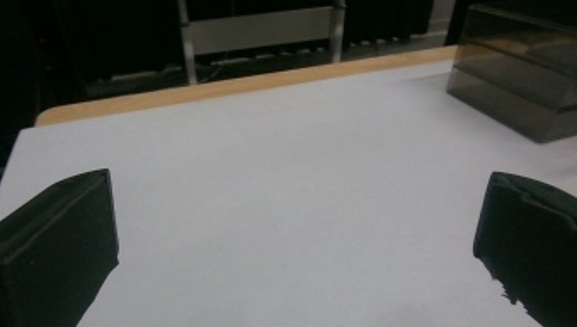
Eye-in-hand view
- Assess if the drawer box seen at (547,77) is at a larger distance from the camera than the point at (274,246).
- Yep.
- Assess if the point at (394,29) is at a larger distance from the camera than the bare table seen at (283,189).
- Yep.
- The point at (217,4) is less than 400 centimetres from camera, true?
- Yep.
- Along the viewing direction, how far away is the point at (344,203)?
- About 11.8 inches.
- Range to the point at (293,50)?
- About 88.2 inches.
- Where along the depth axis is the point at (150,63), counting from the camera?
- About 80.3 inches.
